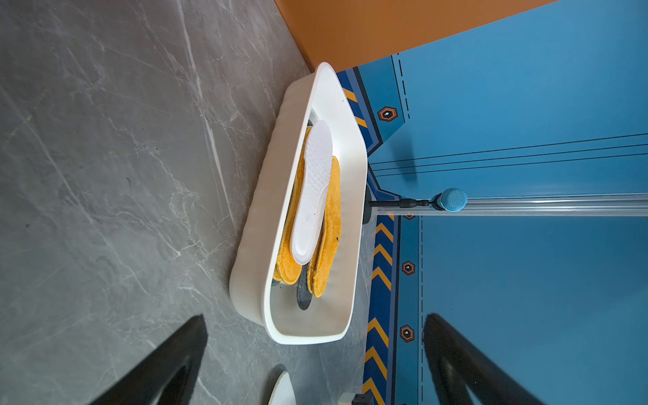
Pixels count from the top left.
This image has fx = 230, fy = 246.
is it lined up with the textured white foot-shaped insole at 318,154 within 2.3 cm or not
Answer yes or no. Yes.
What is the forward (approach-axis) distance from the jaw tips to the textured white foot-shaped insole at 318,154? Around 28.1 cm forward.
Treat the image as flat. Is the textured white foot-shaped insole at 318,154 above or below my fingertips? In the image, the textured white foot-shaped insole at 318,154 is above the fingertips.
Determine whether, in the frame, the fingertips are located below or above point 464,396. In the frame, the fingertips are above point 464,396.
